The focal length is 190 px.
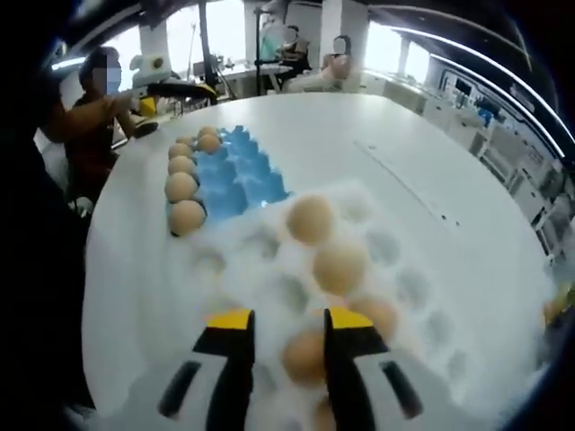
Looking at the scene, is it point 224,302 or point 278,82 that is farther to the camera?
point 278,82

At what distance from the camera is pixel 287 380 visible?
97 mm

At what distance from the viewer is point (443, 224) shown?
0.224m

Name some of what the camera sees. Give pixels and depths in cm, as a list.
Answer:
- blue tray (238, 175): 21.9 cm
- table (305, 148): 32.6 cm
- white tray (395, 243): 16.7 cm

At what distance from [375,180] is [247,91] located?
246.7 centimetres

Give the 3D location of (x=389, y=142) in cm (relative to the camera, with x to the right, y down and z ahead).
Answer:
(23.9, -19.0, 38.0)

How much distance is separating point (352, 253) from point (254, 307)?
0.287ft

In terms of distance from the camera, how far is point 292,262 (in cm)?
15.4

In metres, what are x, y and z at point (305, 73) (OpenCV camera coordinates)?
(0.203, -1.900, 1.864)

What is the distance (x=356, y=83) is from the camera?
2.746 meters

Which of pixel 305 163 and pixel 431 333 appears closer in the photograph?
pixel 431 333

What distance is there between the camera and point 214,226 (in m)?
0.175

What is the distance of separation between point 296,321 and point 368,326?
0.062 meters

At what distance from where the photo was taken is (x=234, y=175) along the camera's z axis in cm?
22.4

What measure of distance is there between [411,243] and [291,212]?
159mm

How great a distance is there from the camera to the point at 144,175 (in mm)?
281

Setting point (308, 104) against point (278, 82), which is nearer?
point (308, 104)

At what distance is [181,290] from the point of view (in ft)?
0.469
